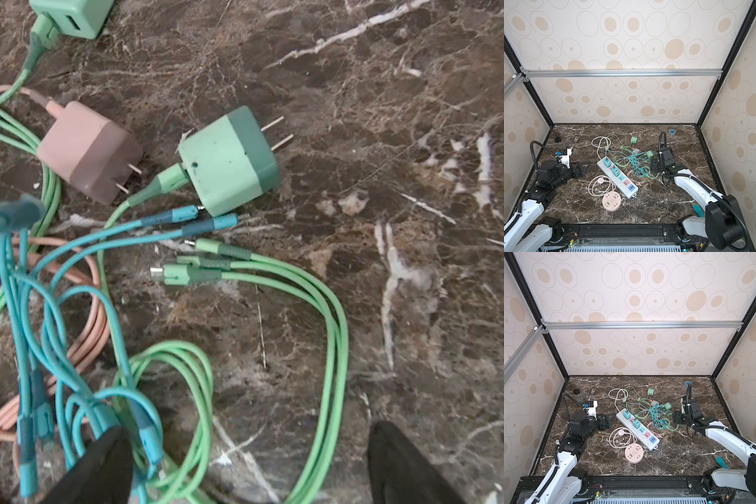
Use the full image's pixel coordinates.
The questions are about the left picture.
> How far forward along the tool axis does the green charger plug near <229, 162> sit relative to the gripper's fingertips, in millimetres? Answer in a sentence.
In the pointing direction, the distance still to close between the jaws and the green charger plug near <229, 162> is 119 millimetres.
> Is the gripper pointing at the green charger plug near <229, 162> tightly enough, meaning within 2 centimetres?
No.
